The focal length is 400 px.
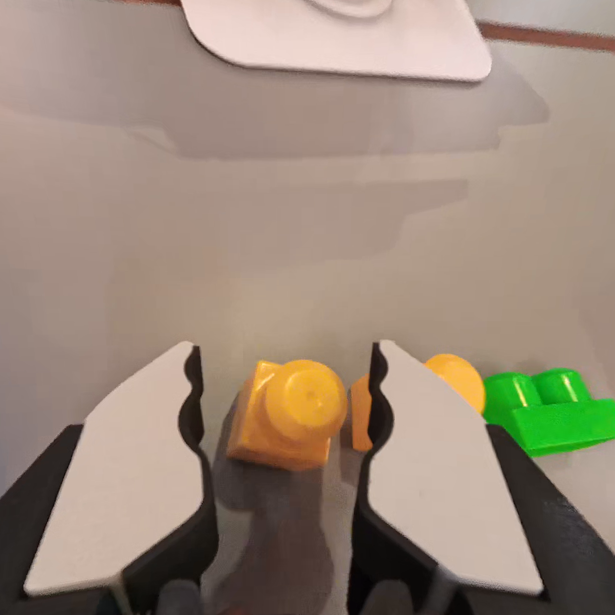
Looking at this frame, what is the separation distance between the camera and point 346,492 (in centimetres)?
16.6

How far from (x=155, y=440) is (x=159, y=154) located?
0.17 meters

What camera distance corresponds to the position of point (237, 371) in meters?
0.18

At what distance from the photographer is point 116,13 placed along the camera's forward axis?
0.808 ft

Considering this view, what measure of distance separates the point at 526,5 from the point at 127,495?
0.50 metres

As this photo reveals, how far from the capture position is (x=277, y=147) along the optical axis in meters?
0.24

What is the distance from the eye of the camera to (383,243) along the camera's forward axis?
9.34 inches

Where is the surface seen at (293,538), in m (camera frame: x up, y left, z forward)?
(-0.096, 0.006, 0.151)

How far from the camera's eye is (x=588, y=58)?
0.41 meters

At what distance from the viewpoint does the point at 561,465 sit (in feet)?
0.68

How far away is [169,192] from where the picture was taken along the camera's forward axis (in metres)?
0.21

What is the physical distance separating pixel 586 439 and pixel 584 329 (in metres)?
0.10

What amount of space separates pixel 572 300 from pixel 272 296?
19.8 centimetres

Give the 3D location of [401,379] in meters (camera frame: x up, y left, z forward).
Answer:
(-0.020, -0.024, 0.105)

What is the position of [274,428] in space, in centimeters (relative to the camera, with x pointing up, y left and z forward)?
(-3.8, 1.1, 11.8)

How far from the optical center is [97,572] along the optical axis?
54mm
